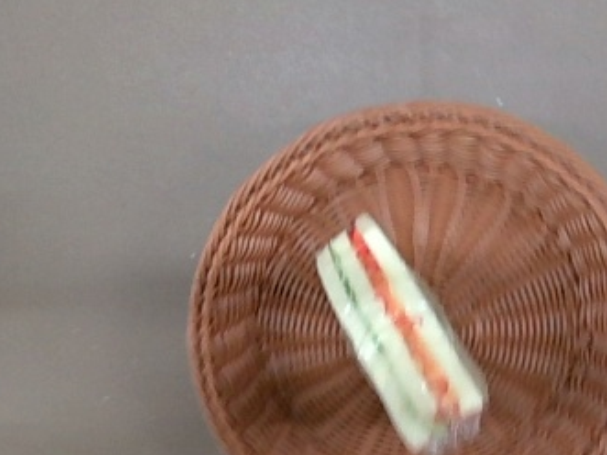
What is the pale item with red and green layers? A wrapped sandwich
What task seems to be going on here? It looks like food is being put into or taken out of a container.
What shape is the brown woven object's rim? Its rim is round.
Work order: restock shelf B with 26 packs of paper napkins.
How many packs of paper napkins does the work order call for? The work order calls for 26 packs.
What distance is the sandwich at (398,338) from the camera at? Roughly 403 mm
